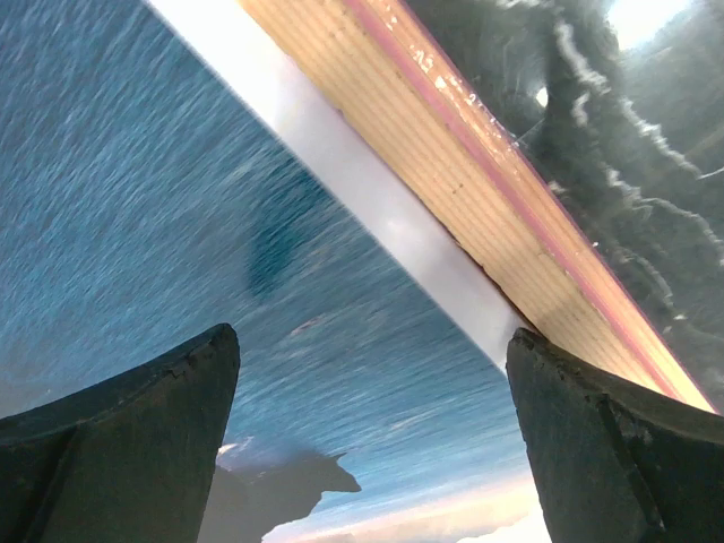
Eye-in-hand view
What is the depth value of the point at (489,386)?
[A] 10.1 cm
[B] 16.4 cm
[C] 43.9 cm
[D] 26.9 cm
[B] 16.4 cm
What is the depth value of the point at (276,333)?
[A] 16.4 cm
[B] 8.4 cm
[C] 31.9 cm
[A] 16.4 cm
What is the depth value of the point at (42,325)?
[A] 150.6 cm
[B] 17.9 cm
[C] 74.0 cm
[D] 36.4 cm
[B] 17.9 cm
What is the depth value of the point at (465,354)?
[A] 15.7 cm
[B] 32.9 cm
[A] 15.7 cm
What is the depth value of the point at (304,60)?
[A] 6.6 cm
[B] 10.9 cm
[B] 10.9 cm
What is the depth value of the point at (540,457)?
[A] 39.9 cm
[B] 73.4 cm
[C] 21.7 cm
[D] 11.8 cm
[D] 11.8 cm
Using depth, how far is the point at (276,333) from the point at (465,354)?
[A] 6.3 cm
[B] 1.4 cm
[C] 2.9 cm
[A] 6.3 cm
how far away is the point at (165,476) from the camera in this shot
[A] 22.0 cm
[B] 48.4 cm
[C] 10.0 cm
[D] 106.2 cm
[C] 10.0 cm
